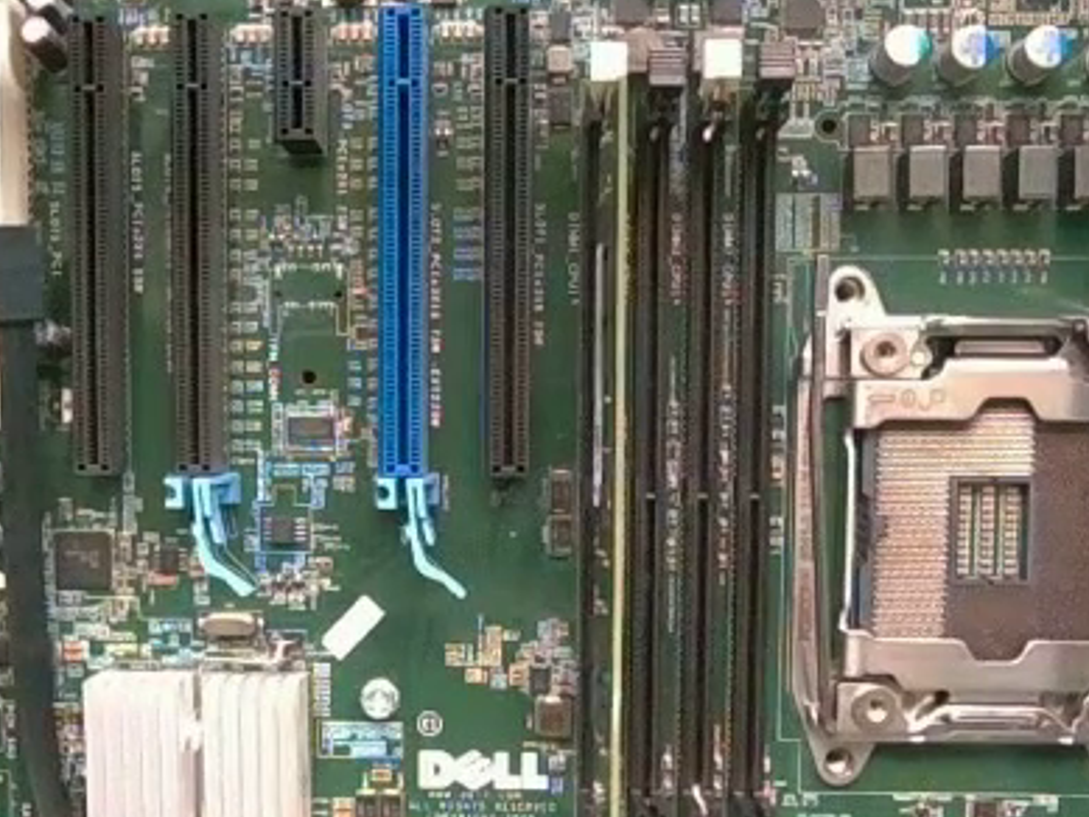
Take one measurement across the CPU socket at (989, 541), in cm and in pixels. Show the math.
Actual size ≈ 8.4 cm
Endpoints: (988, 741), (992, 319)
Apparent size = √((992 − 988)² + (741 − 319)²) = 422 px
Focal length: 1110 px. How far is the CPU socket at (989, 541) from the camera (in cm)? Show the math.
Distance from the camera = focal length × actual size / apparent size = 1110 × 8.4 / 422 = 22.1 cm
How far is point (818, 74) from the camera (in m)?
0.22
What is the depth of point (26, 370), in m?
0.21
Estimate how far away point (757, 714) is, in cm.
22.0
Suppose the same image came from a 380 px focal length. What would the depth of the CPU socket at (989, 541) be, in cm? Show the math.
Distance from the camera = focal length × actual size / apparent size = 380 × 8.4 / 422 = 7.6 cm
